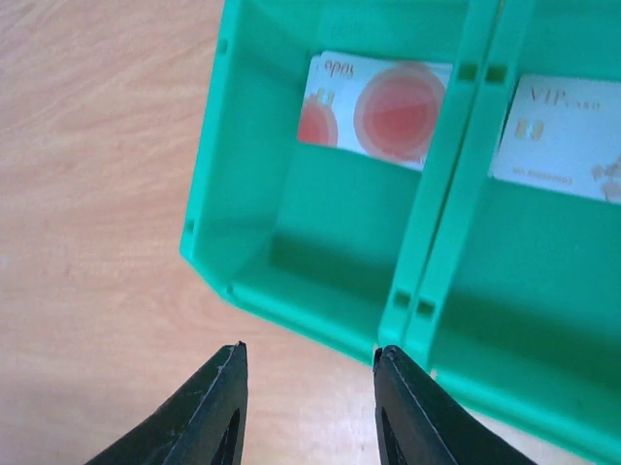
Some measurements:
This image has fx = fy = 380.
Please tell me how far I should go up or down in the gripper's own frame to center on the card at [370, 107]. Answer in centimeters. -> The gripper should go 3.9 centimeters up.
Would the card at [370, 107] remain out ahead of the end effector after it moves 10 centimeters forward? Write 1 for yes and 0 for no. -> 1
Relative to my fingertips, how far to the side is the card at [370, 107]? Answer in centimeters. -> Looks like 3.5 centimeters to the right.
